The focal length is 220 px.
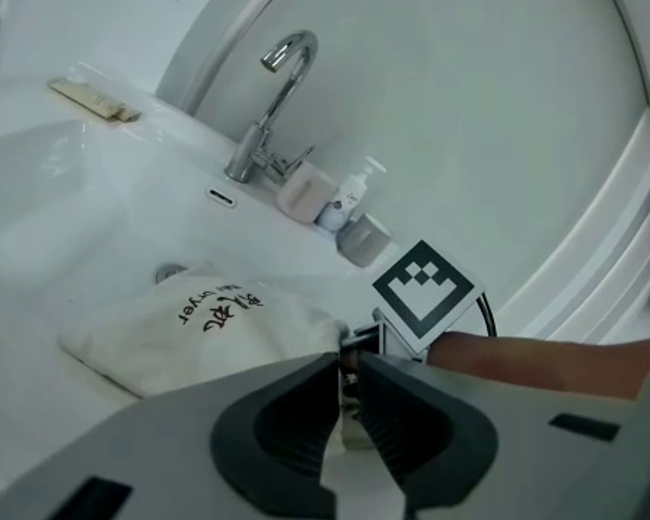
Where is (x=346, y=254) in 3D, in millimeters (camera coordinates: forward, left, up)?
(448, -43, 12)

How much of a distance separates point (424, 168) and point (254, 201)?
500mm

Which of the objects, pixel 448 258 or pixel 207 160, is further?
pixel 207 160

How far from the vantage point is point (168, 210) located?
341 millimetres

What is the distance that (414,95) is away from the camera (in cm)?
47.0

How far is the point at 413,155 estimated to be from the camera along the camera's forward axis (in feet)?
1.831

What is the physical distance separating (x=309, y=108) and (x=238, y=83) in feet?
0.646

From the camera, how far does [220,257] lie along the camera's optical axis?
1.281 feet

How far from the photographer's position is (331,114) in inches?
19.54

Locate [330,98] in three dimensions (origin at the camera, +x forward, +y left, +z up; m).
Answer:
(0.475, -0.006, 0.409)

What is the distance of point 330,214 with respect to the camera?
0.428 meters

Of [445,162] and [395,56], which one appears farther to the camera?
[445,162]

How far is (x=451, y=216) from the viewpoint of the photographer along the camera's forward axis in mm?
669

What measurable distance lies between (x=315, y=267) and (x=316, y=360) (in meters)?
0.340

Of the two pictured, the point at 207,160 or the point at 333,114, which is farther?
the point at 333,114

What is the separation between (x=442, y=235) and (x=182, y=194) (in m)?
0.757

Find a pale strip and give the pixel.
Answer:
(363, 498)

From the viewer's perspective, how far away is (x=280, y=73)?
43.9cm
